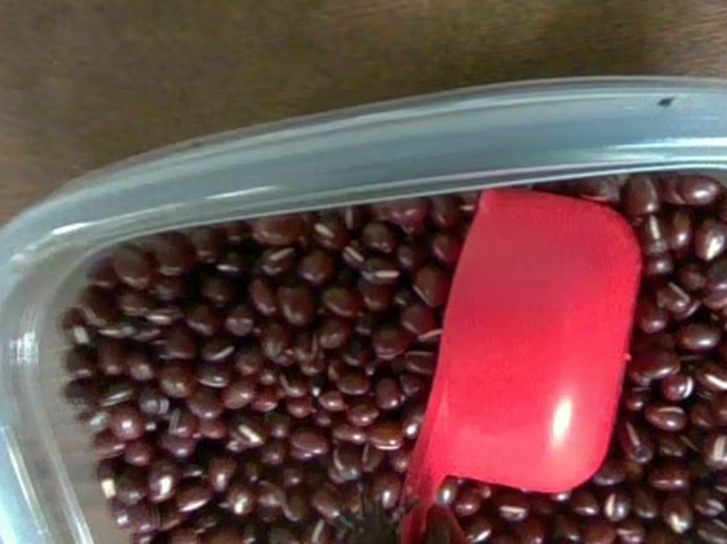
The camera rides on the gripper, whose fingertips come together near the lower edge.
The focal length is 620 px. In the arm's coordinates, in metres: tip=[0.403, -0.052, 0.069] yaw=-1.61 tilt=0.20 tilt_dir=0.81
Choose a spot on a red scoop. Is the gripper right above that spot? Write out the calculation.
Red scoop: pixel (525, 340)
Spot straight below the gripper: (459, 355)
Offset right in the picture ≈ 0.016 m
Offset up in the picture ≈ 0.028 m
Picture right, in the arm's axes = (cos(yaw), sin(yaw)) = (cos(-1.61), sin(-1.61)) = (-0.039, -0.999)
Picture up, in the arm's axes = (-sin(yaw), cos(yaw)) = (0.999, -0.039)
Move = offset right * picture right + offset up * picture up = 0.016 * (-0.039, -0.999) + 0.028 * (0.999, -0.039) = (0.027, -0.017) m
New position = tip + move = (0.403, -0.052) + (0.027, -0.017) = (0.430, -0.069) m
Distance to move = sqrt(0.027^2 + (-0.017)^2) = 0.032 m
Lined up (within 0.02 m)? 0.032 >= 0.02, so no
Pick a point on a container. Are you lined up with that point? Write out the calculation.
Container: pixel (20, 331)
Spot straight below the gripper: (459, 355)
Offset right in the picture ≈ -0.069 m
Offset up in the picture ≈ 0.026 m
Picture right, in the arm's axes = (cos(yaw), sin(yaw)) = (cos(-1.61), sin(-1.61)) = (-0.039, -0.999)
Picture up, in the arm's axes = (-sin(yaw), cos(yaw)) = (0.999, -0.039)
Move = offset right * picture right + offset up * picture up = -0.069 * (-0.039, -0.999) + 0.026 * (0.999, -0.039) = (0.029, 0.068) m
New position = tip + move = (0.403, -0.052) + (0.029, 0.068) = (0.432, 0.016) m
Distance to move = sqrt(0.029^2 + 0.068^2) = 0.074 m
Lined up (within 0.02 m)? 0.074 >= 0.02, so no
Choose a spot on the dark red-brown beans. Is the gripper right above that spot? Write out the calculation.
Dark red-brown beans: pixel (268, 407)
Spot straight below the gripper: (459, 355)
Offset right in the picture ≈ -0.033 m
Offset up in the picture ≈ 0.007 m (measured in the arm's xy plane; from this camera angle, the point appears below the landing spot)
Picture right, in the arm's axes = (cos(yaw), sin(yaw)) = (cos(-1.61), sin(-1.61)) = (-0.039, -0.999)
Picture up, in the arm's axes = (-sin(yaw), cos(yaw)) = (0.999, -0.039)
Move = offset right * picture right + offset up * picture up = -0.033 * (-0.039, -0.999) + 0.007 * (0.999, -0.039) = (0.008, 0.033) m
New position = tip + move = (0.403, -0.052) + (0.008, 0.033) = (0.411, -0.019) m
Distance to move = sqrt(0.008^2 + 0.033^2) = 0.034 m
Lined up (within 0.02 m)? 0.034 >= 0.02, so no
